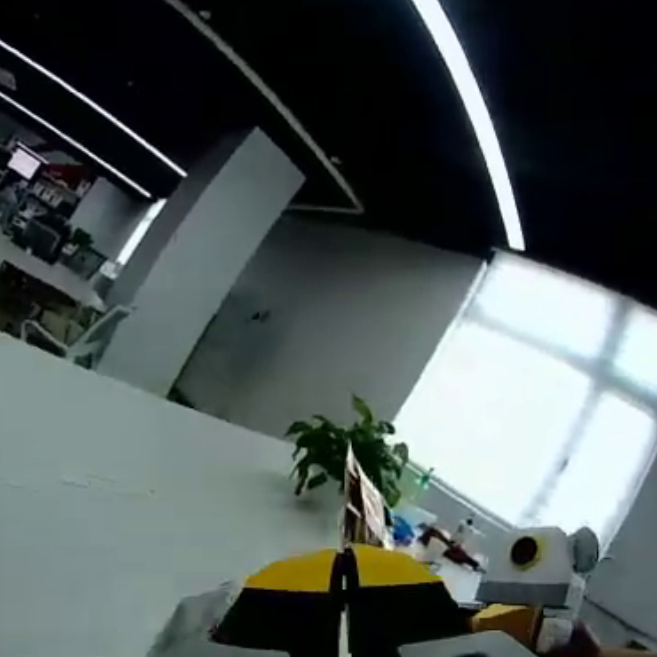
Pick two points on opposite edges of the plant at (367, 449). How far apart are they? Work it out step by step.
Actual size ≈ 37.2 cm
Endpoints: (296, 442), (407, 454)
Size in the image = √((407 - 296)² + (454 - 442)²) = 112 px
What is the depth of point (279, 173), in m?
2.976
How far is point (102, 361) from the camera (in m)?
2.638
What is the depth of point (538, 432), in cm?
215.1
